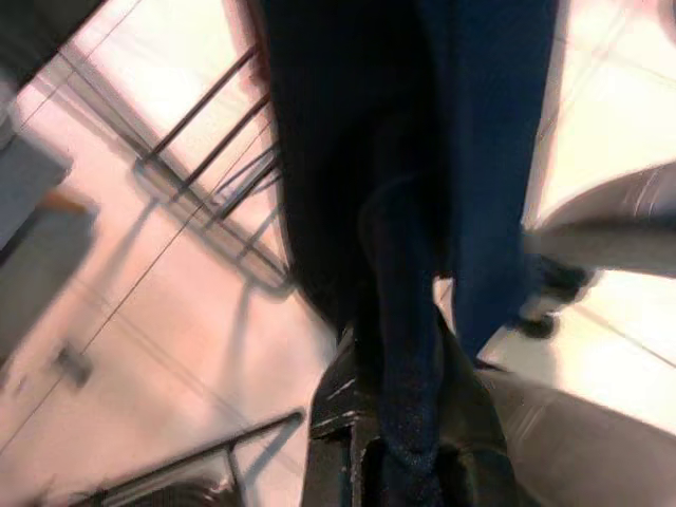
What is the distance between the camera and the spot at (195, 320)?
0.877 m
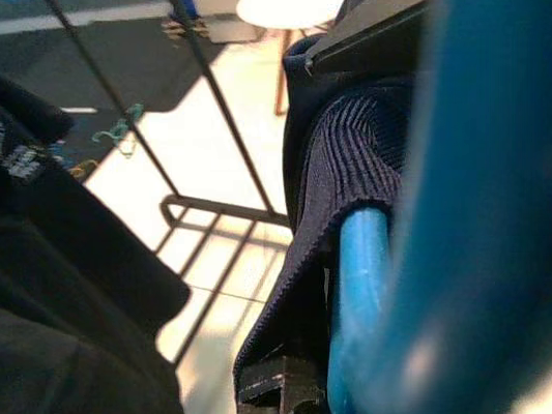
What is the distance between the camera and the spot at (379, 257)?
0.072 m
